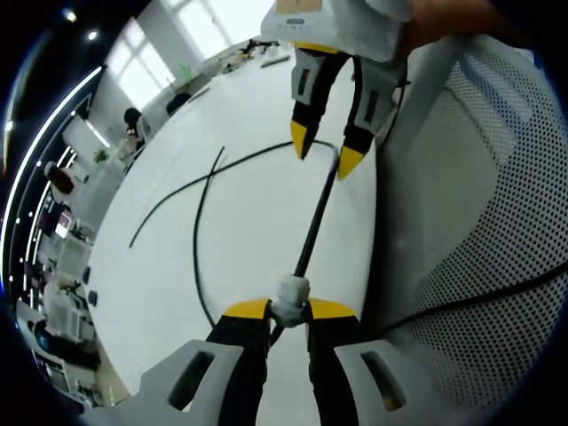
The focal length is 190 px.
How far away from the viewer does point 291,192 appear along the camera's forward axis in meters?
0.283

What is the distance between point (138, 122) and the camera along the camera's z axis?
147.4cm

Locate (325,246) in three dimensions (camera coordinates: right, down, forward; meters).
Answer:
(0.047, 0.038, 0.224)

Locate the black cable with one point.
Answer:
[316,222]

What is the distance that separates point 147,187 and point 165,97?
1.777 meters

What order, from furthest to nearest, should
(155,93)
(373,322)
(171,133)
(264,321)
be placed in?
(155,93)
(171,133)
(373,322)
(264,321)

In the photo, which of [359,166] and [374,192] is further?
[359,166]

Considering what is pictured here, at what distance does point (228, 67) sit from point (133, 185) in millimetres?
1105

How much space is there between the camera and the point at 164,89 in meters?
2.064

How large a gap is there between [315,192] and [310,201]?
1.7cm

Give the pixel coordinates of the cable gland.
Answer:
(291,291)

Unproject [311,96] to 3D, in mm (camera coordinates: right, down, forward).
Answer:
(21, -100, 134)

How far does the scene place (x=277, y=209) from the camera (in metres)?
0.277

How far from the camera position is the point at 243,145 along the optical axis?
0.398 m

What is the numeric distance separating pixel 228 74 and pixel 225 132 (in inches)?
40.78

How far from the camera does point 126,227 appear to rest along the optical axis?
1.484 ft

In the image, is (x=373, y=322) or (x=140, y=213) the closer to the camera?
(x=373, y=322)

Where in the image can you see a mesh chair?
(519, 213)

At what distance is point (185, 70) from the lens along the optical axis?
68.23 inches

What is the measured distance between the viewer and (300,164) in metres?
0.306
